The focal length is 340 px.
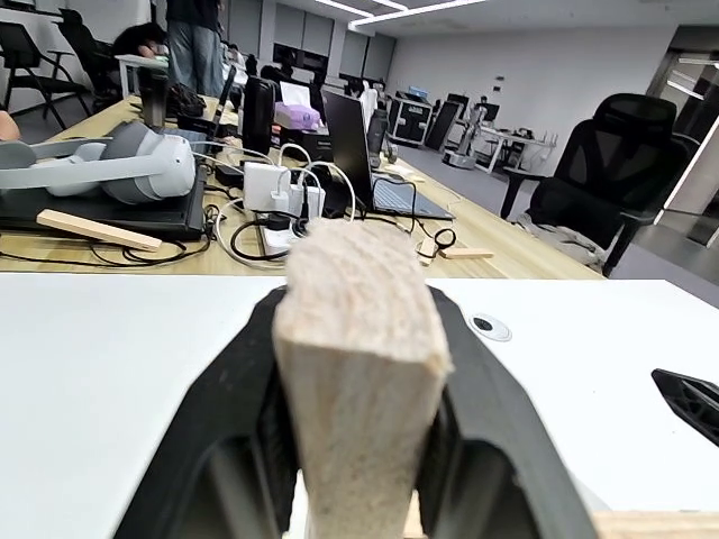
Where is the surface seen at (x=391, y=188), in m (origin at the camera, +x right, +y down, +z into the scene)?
(0.093, -0.264, 0.970)

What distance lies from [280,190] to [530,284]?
0.465 m

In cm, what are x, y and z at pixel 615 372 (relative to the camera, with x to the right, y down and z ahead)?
(32.5, 11.7, 43.3)

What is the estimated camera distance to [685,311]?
2.137 ft

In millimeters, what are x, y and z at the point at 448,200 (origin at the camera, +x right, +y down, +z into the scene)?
(269, -240, 1016)

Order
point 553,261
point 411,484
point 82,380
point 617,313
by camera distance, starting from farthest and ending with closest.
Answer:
point 553,261
point 617,313
point 82,380
point 411,484

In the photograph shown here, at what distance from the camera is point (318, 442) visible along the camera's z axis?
0.065m

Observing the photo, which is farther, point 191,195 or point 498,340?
point 191,195

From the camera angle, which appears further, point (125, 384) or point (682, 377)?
point (682, 377)

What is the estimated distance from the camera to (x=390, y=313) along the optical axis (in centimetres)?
6.3

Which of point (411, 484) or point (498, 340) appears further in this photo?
point (498, 340)

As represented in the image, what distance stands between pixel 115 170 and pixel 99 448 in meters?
0.375

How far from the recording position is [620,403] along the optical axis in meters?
0.383

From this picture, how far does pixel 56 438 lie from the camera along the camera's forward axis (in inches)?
9.14

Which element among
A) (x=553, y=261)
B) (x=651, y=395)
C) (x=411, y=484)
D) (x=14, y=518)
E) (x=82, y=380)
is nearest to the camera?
(x=411, y=484)

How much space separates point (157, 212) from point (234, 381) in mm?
531

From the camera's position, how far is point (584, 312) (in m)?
0.556

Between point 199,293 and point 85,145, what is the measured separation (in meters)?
0.312

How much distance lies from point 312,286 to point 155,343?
0.319 meters

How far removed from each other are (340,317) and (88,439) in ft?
0.901

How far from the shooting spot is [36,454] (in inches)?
8.67

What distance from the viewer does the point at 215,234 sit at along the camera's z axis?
53.3cm

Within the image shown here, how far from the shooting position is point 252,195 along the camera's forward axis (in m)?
0.562
